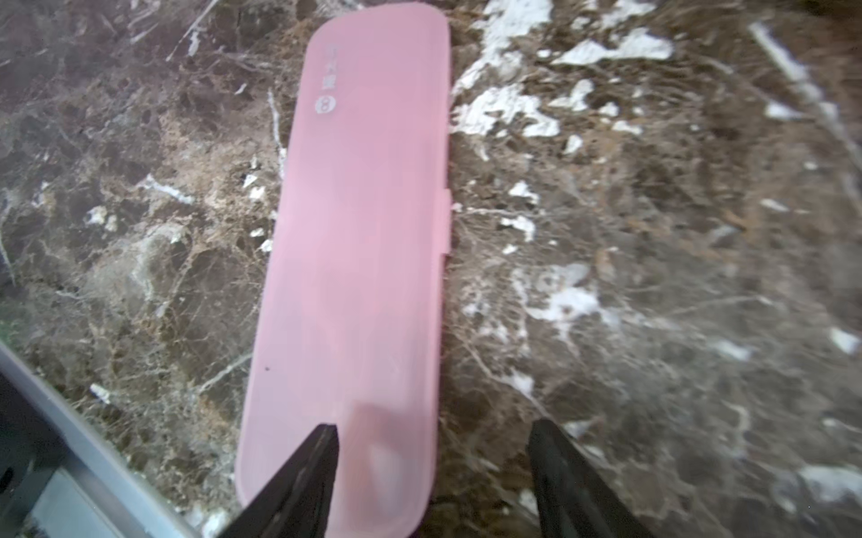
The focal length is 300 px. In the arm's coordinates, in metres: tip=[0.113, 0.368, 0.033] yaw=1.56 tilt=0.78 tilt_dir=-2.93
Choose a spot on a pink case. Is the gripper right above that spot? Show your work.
Pink case: pixel (345, 363)
Going straight down, the gripper lands at: (441, 429)
Gap right in the image: about -0.039 m
Gap up in the image: about 0.023 m
Image right, in the arm's axes = (cos(yaw), sin(yaw)) = (cos(1.56), sin(1.56)) = (0.011, 1.000)
Image up, in the arm's axes = (-sin(yaw), cos(yaw)) = (-1.000, 0.011)
Move = gap right * image right + gap up * image up = -0.039 * (0.011, 1.000) + 0.023 * (-1.000, 0.011) = (-0.023, -0.039) m
Target = tip + move = (0.113, 0.368) + (-0.023, -0.039) = (0.090, 0.329) m
Distance to move = sqrt((-0.023)^2 + (-0.039)^2) = 0.045 m
Lined up (within 0.02 m)? 0.045 >= 0.02, so no
